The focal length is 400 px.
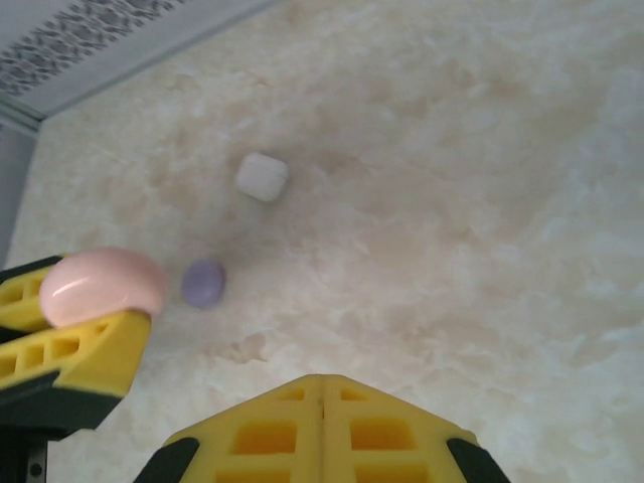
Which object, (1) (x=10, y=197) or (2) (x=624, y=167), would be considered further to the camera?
(1) (x=10, y=197)

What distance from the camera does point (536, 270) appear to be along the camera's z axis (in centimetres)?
28.0

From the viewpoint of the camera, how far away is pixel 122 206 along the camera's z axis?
53.8 cm

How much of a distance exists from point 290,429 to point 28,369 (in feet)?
0.460

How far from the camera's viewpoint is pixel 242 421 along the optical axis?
0.229ft

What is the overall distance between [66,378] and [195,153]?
38.5 cm

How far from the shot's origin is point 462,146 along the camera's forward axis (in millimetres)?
332

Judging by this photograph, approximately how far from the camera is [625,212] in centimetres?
26.4

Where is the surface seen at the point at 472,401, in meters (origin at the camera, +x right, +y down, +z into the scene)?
(0.105, 0.109, 0.275)

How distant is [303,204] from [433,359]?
18.9cm

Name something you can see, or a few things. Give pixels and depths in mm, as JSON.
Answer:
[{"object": "rounder purple case", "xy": [202, 283], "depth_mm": 401}, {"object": "white case", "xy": [262, 176], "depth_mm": 403}]

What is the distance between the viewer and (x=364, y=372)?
317 mm

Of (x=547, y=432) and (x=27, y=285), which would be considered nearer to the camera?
(x=27, y=285)

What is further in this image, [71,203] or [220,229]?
[71,203]

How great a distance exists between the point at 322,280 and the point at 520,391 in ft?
0.581

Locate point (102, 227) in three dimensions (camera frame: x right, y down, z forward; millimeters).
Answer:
(-306, -25, 546)

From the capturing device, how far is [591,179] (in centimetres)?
27.9

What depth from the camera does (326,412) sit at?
7.2 centimetres
